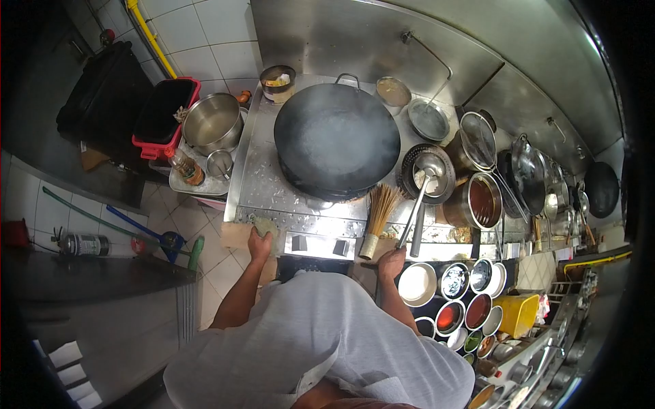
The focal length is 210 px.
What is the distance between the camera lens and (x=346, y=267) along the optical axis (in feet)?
4.601

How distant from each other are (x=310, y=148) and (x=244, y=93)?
0.812 meters

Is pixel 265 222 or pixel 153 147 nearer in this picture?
pixel 265 222

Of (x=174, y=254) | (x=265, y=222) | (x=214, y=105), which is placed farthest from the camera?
(x=174, y=254)

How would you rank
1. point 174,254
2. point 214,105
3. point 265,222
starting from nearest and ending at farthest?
point 265,222
point 214,105
point 174,254

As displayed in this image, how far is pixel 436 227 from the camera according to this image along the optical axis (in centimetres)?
80.9

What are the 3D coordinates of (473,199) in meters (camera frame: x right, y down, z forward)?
(1.852, 0.064, 2.013)

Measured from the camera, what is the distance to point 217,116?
84.9 centimetres

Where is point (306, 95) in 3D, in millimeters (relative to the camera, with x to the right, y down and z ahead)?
(-45, -374, 729)

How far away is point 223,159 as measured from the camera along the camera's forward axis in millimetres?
824

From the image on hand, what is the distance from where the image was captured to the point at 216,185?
818 mm

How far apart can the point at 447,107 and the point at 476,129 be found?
0.345 metres

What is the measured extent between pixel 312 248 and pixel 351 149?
384mm

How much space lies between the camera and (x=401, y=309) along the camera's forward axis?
478mm

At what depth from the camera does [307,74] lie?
3.038 feet

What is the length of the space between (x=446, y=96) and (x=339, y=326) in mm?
1250

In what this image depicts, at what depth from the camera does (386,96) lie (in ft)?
2.756

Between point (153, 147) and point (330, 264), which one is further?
point (330, 264)

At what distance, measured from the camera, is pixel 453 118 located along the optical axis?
954mm

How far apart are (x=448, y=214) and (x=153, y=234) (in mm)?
1974

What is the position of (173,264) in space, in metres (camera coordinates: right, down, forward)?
(-1.108, 0.532, 1.248)

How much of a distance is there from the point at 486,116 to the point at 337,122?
0.911 metres
